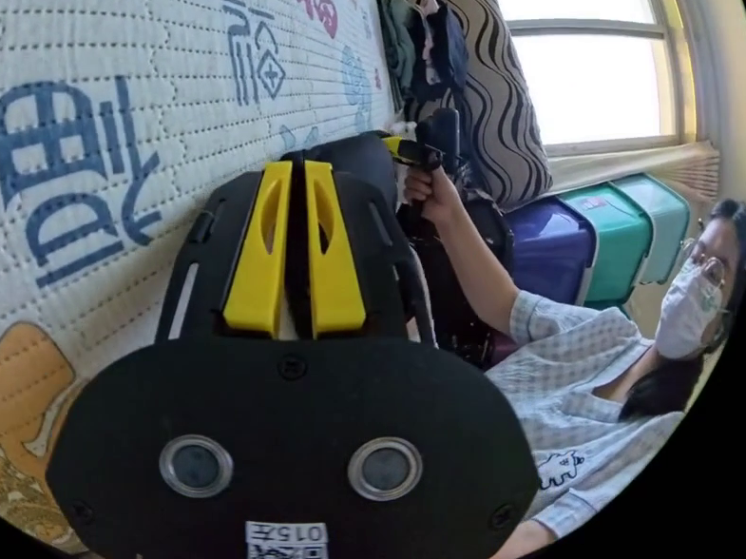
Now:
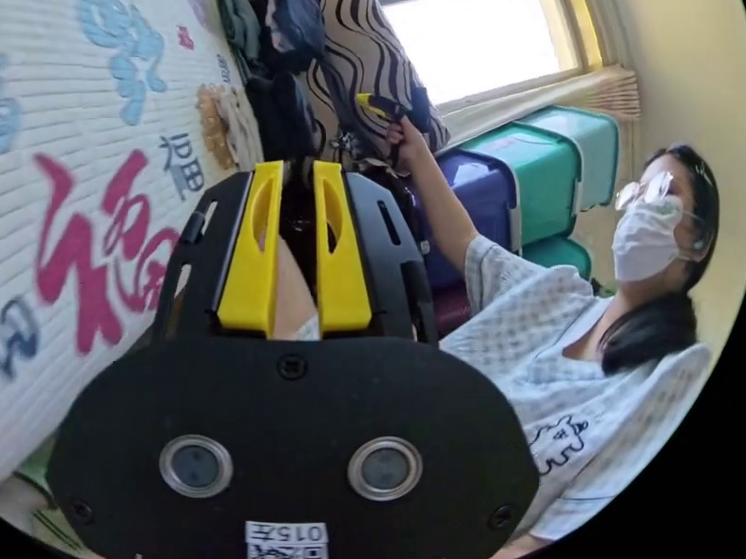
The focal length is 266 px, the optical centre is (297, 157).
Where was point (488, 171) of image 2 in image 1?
[578, 228]
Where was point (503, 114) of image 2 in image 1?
[601, 172]
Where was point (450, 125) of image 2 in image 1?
[555, 172]
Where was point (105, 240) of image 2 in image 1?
hidden
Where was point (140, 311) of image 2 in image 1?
hidden
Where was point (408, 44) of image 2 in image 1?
[528, 78]
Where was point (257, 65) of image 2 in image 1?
[407, 93]
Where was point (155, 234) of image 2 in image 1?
hidden
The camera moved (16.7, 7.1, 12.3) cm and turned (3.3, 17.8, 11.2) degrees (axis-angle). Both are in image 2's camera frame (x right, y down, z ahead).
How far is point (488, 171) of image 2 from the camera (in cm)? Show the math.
Same point in image 1: (578, 228)
Lens distortion: too large to triangulate
Depth by eye ~ 72.3 cm
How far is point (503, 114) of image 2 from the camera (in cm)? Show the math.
Same point in image 1: (601, 172)
Lens distortion: too large to triangulate
Depth by eye ~ 103.3 cm
